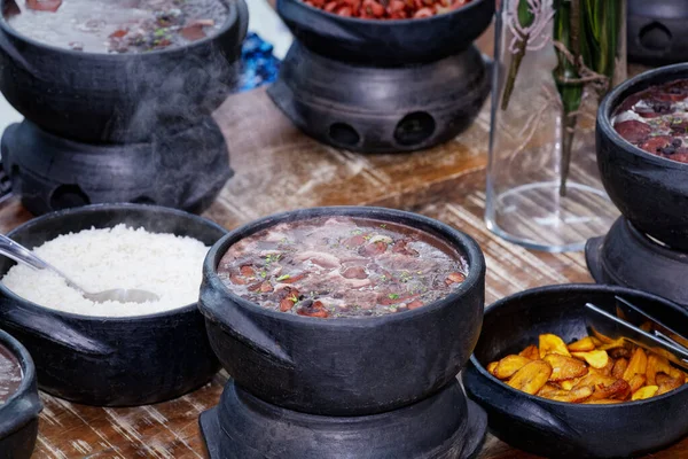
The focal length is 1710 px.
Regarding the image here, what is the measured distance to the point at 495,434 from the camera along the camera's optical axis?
2745mm

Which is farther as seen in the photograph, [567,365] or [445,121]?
[445,121]

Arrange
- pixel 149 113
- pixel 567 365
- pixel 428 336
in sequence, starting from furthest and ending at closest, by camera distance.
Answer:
pixel 149 113
pixel 567 365
pixel 428 336

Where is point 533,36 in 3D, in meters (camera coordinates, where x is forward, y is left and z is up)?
(3.45, -0.38, 0.39)

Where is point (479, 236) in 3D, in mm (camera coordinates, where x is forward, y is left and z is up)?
(3673, -291, -16)

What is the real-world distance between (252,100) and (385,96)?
585 mm

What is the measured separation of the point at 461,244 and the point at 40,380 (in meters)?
0.80

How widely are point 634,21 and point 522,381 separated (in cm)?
176

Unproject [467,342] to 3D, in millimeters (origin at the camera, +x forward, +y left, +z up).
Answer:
(2441, -176, -161)

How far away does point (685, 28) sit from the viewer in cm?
422

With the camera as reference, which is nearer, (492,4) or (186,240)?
(186,240)

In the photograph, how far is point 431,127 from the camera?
4051mm

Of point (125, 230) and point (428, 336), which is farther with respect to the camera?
point (125, 230)

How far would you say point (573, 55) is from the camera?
3.43 meters

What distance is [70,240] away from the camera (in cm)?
322

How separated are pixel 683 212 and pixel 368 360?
829 millimetres

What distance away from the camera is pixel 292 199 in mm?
3844

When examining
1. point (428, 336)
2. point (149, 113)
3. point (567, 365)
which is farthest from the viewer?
point (149, 113)

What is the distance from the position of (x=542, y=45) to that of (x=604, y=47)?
0.12 meters

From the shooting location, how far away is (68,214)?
3.26m

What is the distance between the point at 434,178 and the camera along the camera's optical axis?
12.9 ft

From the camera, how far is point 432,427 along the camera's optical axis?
8.21ft

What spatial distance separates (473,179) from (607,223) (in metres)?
0.38
